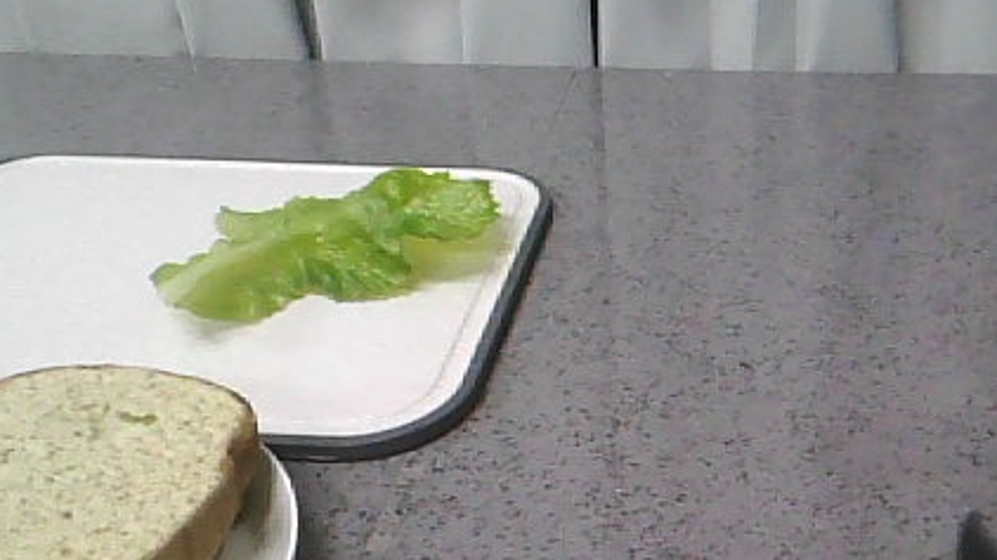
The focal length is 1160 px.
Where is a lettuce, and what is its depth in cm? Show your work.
Location: (334, 249)
Opposite edges: (156, 288), (497, 208)
Size in pixels = sqrt((497 - 156)^2 + (288 - 208)^2) = 350 px
True size ≈ 15.0 cm
Distance = focal length * true size / size in pixels = 1160 * 15.0 / 350 = 49.7 cm
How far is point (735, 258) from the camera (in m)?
0.558
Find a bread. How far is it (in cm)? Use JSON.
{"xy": [79, 497], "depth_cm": 34.7}
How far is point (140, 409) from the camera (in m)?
0.385
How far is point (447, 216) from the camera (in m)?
0.534
